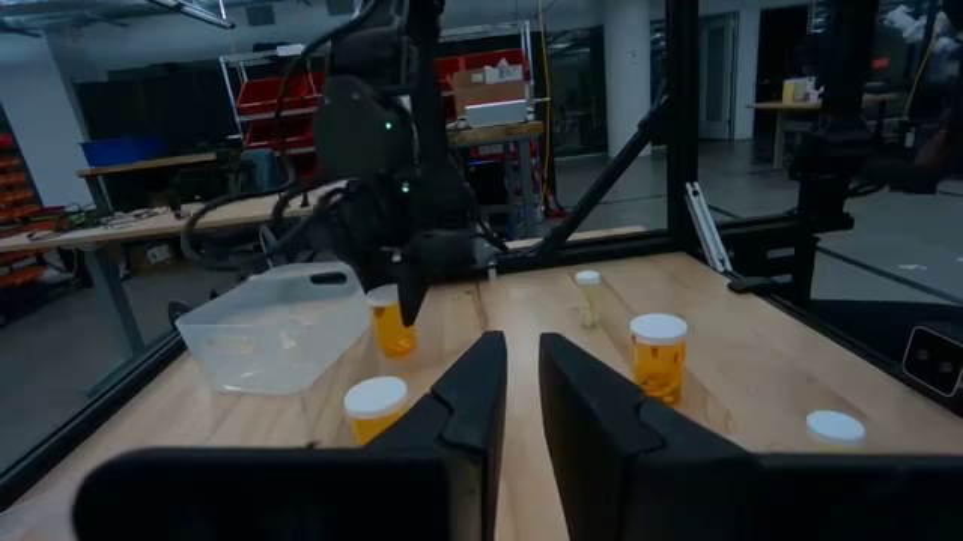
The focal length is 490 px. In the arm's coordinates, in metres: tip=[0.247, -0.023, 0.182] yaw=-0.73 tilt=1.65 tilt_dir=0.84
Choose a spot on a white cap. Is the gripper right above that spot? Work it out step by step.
White cap: pixel (376, 397)
Going straight down, the gripper lands: below the image
Offset right in the image ≈ -0.102 m
Offset up in the image ≈ 0.210 m
Image right, in the arm's axes = (cos(yaw), sin(yaw)) = (cos(-0.73), sin(-0.73)) = (0.745, -0.667)
Image up, in the arm's axes = (-sin(yaw), cos(yaw)) = (0.667, 0.745)
Move = offset right × image right + offset up × image up = -0.102 × (0.745, -0.667) + 0.210 × (0.667, 0.745) = (0.064, 0.224) m
New position = tip + move = (0.247, -0.023) + (0.064, 0.224) = (0.311, 0.201) m
Distance to move = √(0.064² + 0.224²) = 0.233 m
Lined up (within 0.02 m)? 0.233 ≥ 0.02, so no
